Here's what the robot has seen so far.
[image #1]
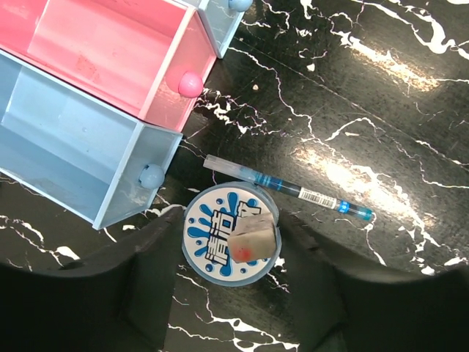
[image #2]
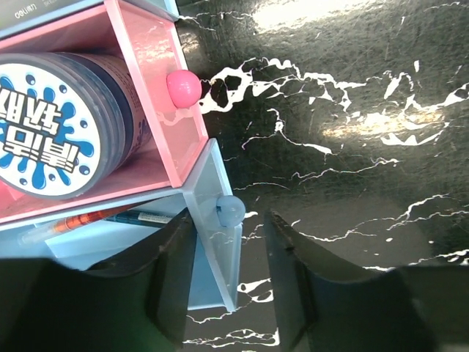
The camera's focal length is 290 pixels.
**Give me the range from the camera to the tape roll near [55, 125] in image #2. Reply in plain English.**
It's roughly 119 mm from the lens.

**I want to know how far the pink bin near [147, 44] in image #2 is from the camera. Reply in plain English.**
Looks like 120 mm.

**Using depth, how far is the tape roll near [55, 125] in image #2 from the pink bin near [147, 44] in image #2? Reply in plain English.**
roughly 52 mm

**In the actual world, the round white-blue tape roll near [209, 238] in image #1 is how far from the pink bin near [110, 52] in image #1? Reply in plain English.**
They're about 192 mm apart.

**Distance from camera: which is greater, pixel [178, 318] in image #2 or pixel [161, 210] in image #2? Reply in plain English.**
I'd go with pixel [161, 210] in image #2.

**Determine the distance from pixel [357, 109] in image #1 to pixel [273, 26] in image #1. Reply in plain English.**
Looks like 99 mm.

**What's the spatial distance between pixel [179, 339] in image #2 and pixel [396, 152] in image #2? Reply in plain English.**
About 169 mm apart.

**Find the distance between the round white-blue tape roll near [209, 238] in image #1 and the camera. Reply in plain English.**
It's roughly 178 mm from the lens.

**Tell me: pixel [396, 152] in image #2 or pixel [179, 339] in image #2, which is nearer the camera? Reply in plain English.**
Pixel [179, 339] in image #2 is closest.

